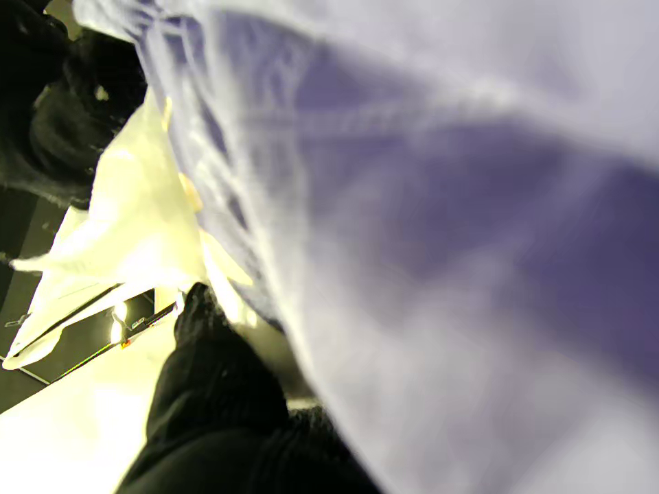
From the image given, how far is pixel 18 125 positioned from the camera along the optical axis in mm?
124

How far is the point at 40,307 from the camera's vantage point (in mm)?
1503

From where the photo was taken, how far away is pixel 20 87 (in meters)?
0.126

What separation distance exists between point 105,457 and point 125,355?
0.229m

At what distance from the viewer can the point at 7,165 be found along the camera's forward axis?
12.7cm

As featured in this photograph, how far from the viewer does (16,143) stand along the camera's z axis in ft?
0.408

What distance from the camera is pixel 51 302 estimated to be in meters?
1.508

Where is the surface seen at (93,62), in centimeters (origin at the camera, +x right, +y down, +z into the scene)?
(-7.1, -5.6, 11.9)

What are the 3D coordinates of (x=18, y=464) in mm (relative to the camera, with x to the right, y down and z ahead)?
(-702, 492, 854)

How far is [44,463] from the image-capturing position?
83.3cm

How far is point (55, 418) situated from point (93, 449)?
15.3cm

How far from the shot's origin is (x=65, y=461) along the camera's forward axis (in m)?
0.818

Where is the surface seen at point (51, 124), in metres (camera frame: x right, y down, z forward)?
(-0.086, -0.038, 0.121)

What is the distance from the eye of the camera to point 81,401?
882 mm
